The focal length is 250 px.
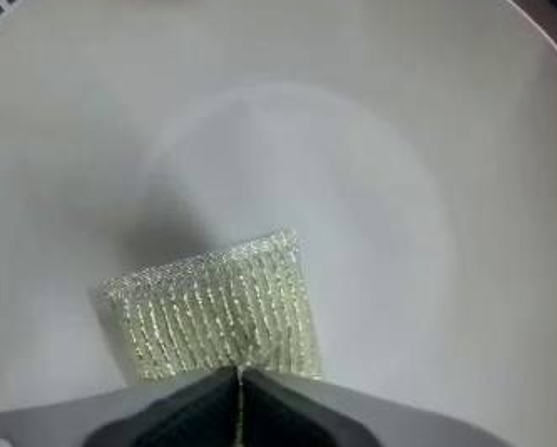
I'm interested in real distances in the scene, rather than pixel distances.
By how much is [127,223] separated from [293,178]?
0.083 metres

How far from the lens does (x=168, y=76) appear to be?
113mm

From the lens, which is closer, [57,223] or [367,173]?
[57,223]

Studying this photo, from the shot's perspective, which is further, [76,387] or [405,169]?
[405,169]

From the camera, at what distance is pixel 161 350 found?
0.102 metres

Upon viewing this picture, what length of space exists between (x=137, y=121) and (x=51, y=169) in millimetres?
51

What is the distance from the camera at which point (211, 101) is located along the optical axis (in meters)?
0.119

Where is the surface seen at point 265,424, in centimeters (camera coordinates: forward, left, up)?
(7.7, 0.2, -7.4)

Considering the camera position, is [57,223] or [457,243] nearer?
[57,223]

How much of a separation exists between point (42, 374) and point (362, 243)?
0.183 meters

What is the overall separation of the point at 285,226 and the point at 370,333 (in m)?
0.070

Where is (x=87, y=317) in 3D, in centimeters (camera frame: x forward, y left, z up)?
(9.3, 8.9, -4.4)

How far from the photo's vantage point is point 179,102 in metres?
0.115

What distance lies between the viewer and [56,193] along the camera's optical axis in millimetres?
95

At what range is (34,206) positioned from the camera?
9.1 cm

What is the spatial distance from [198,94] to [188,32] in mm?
40

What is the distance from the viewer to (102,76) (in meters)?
0.101

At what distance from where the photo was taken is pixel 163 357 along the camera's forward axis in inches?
4.01

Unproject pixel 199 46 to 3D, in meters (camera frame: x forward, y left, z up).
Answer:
(0.118, 0.039, 0.096)

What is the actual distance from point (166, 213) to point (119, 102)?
63 millimetres

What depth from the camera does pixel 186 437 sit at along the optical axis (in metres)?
0.055
